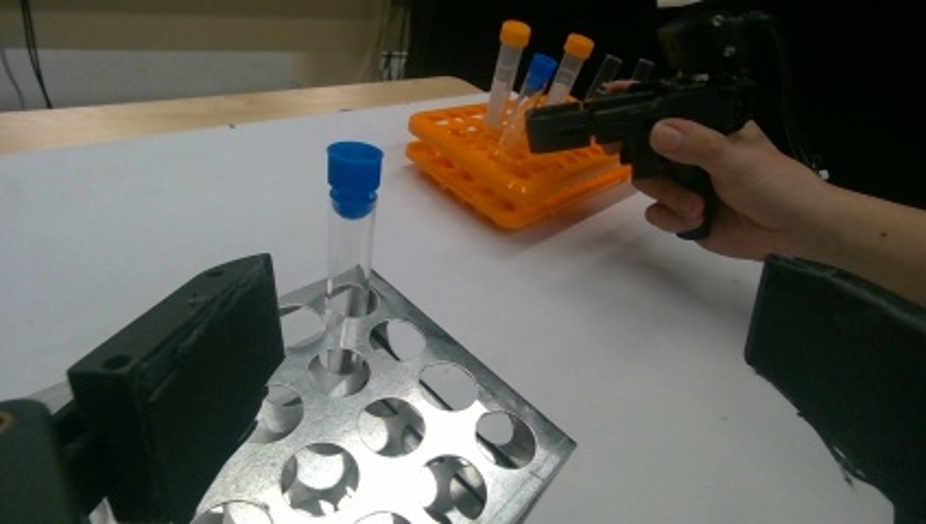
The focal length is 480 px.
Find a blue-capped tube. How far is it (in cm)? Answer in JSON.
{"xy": [354, 158], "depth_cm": 13.8}
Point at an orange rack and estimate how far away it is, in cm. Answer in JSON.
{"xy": [518, 184], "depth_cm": 33.1}
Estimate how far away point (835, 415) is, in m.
0.074
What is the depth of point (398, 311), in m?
0.170
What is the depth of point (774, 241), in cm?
30.6
